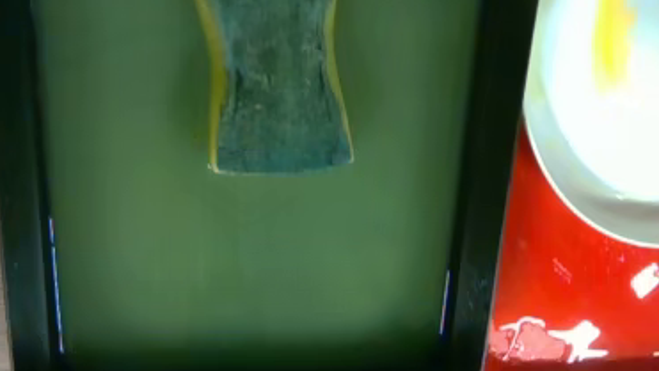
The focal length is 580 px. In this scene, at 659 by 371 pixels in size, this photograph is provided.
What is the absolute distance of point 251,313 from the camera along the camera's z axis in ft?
0.863

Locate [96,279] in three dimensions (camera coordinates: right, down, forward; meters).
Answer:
(-0.098, 0.040, 0.248)

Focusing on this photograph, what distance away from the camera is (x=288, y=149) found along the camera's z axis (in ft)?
0.736

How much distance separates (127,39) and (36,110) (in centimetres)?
4.3

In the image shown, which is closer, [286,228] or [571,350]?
[286,228]

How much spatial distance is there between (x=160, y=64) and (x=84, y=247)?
8.2 centimetres

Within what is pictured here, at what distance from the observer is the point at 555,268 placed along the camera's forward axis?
284mm

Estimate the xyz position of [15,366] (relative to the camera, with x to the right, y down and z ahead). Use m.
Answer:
(-0.115, 0.067, 0.214)

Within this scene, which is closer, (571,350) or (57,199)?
(57,199)

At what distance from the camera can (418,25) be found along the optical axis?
0.242 m

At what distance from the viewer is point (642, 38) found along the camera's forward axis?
0.259 m

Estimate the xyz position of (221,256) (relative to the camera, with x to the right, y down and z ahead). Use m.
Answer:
(-0.047, 0.031, 0.254)

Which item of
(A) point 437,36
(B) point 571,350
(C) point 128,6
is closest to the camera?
(C) point 128,6

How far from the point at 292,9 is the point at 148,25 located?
0.190 feet

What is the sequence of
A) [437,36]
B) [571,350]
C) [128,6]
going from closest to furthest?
[128,6]
[437,36]
[571,350]

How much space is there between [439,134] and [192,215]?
0.370 ft

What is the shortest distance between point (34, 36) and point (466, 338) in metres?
0.215

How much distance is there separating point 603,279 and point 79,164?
0.255m

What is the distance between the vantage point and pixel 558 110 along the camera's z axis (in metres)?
0.261

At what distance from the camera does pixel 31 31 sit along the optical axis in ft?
0.718

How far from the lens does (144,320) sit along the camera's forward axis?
0.840 ft

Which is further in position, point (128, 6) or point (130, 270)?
point (130, 270)

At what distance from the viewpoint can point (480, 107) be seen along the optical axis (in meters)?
0.247
